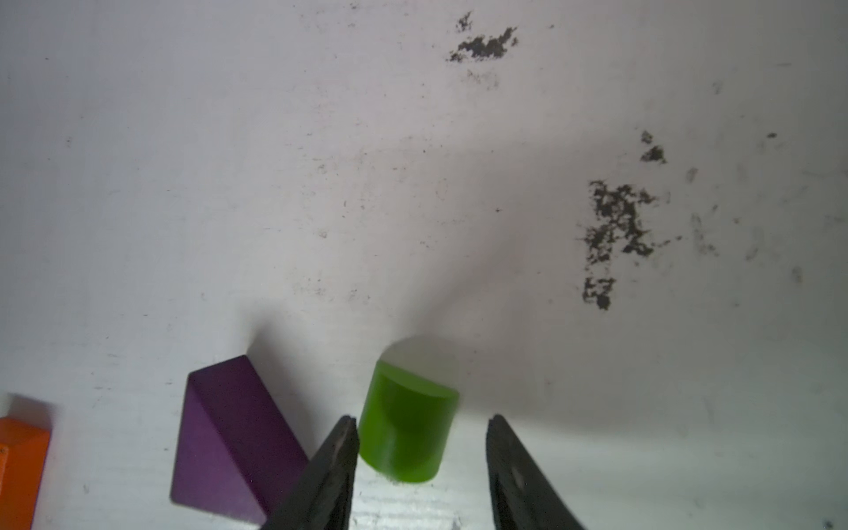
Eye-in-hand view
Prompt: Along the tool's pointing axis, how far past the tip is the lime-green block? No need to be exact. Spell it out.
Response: six millimetres

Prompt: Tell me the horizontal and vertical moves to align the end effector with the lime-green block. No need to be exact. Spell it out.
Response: six millimetres left, thirteen millimetres down

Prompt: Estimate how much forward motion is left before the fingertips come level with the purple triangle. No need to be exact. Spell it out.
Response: seven millimetres

